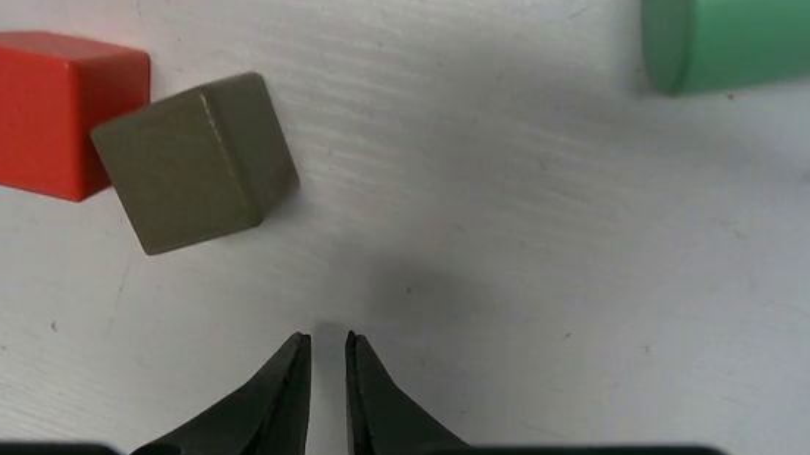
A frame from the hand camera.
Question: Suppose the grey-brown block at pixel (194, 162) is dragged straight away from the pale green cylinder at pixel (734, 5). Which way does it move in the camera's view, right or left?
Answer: left

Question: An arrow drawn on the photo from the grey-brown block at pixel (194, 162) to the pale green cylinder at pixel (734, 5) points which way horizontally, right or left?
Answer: right

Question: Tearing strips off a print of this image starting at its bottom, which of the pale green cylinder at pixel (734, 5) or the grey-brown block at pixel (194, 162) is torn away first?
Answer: the grey-brown block

